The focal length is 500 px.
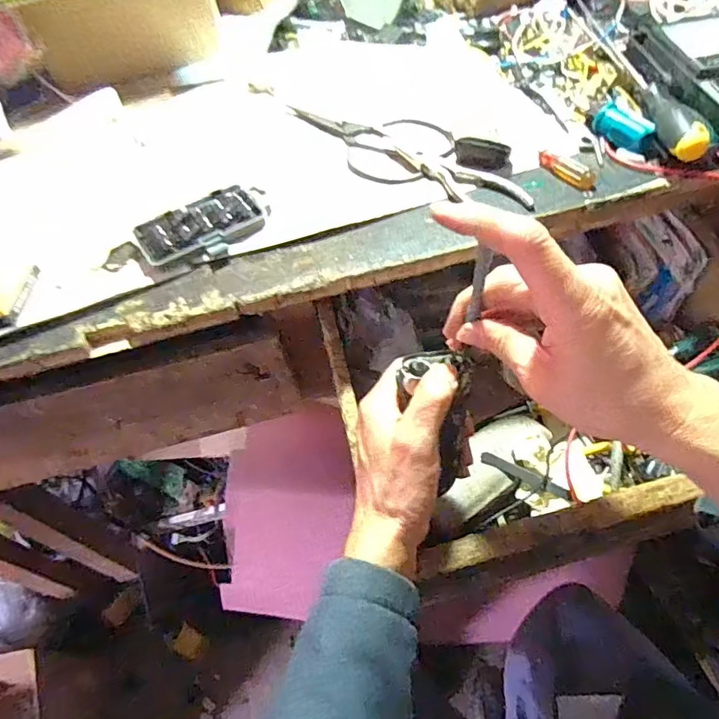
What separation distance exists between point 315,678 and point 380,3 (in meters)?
0.683

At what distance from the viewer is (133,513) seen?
0.920 m

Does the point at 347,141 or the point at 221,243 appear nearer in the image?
the point at 221,243

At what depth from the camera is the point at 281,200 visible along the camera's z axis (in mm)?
447

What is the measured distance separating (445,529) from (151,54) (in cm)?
62.3

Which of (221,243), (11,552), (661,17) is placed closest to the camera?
(221,243)

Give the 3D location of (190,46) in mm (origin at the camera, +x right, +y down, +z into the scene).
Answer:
(-206, -383, 609)

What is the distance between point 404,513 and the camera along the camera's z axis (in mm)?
311

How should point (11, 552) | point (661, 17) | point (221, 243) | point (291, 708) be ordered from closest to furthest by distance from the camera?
point (291, 708) → point (221, 243) → point (661, 17) → point (11, 552)

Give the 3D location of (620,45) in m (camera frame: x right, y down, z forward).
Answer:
(0.277, -0.333, 0.518)

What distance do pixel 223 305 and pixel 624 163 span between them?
0.365 m

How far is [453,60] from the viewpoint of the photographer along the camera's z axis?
54.4 cm

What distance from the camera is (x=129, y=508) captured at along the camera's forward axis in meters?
0.915

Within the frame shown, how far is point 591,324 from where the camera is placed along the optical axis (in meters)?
0.245

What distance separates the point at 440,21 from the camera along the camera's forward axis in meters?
0.575

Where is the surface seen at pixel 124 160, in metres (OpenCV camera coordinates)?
(-0.239, -0.202, 0.510)

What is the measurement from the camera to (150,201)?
482mm

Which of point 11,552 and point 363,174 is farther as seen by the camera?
point 11,552

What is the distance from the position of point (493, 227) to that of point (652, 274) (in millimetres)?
382

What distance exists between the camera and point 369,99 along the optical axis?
53.8 centimetres

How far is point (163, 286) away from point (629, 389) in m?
0.340

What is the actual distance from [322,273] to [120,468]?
704 millimetres

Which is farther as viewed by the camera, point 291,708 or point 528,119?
point 528,119
